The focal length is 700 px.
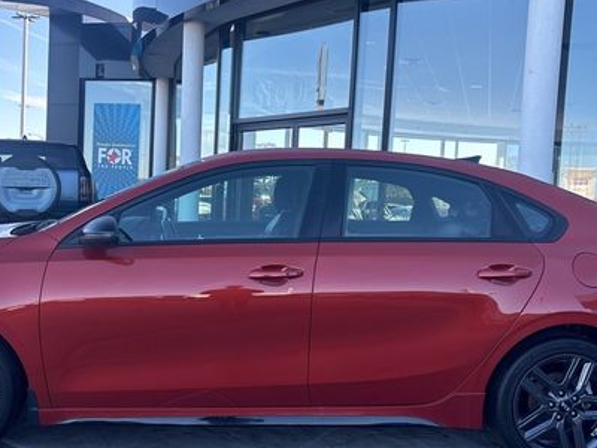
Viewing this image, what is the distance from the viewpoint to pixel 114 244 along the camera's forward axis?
3458 millimetres

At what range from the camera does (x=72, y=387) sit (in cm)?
348

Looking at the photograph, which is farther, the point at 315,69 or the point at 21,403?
the point at 315,69

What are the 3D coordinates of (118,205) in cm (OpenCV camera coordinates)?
(-93, -10, 360)

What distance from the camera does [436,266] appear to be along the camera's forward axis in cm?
359

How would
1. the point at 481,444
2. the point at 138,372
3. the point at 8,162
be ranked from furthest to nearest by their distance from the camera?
the point at 8,162 → the point at 481,444 → the point at 138,372

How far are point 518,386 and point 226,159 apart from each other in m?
1.94

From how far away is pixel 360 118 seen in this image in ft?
31.8

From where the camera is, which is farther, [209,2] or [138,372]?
[209,2]

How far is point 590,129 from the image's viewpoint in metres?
8.30

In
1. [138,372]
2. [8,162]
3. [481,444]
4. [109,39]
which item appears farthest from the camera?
[109,39]

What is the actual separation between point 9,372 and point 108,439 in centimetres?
76

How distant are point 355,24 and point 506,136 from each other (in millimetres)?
2573

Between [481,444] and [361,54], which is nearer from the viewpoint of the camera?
[481,444]

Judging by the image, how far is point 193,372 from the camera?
3487mm

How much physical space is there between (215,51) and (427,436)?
1025 centimetres

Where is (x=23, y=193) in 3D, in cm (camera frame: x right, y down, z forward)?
(-359, -40, 901)

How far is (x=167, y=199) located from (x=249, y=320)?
2.56ft

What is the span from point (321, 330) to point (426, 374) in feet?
1.94

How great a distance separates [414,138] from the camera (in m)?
9.35

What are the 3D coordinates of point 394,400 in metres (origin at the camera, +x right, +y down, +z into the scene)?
(0.50, 0.91, 3.64)

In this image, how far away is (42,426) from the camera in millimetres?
3748

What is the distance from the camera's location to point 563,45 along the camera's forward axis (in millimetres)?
8334
